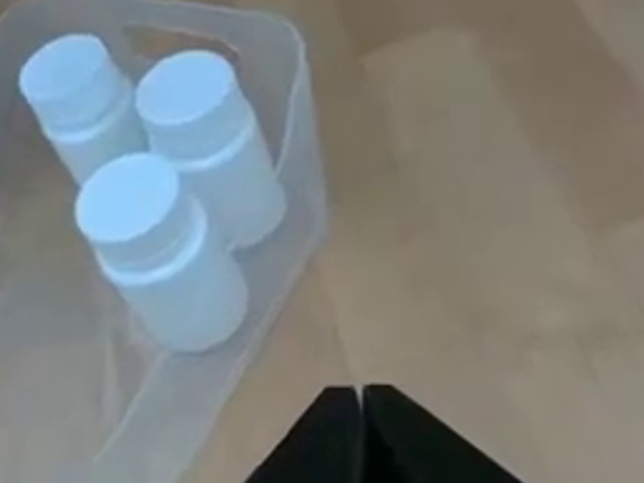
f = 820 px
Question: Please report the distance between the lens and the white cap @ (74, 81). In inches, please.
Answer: 11.9

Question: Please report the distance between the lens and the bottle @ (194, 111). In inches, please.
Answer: 10.8

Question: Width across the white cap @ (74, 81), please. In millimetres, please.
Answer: 34

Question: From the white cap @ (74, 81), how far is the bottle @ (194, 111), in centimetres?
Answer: 5.8

